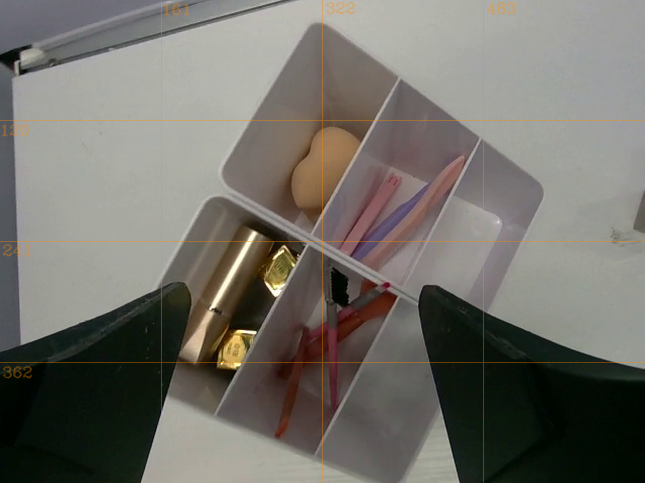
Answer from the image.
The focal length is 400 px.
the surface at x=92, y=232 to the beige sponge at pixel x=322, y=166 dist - 8.9 in
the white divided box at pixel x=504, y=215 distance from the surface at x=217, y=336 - 8.3 in
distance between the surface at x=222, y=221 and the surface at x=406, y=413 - 7.3 in
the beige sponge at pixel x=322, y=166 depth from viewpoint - 9.4 in
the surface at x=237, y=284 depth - 8.5 in
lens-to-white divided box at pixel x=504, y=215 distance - 11.1 in
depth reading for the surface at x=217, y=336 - 8.5 in
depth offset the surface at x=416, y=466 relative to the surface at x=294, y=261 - 1.7 in
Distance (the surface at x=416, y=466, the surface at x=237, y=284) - 7.1 in
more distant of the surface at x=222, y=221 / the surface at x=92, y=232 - The surface at x=92, y=232
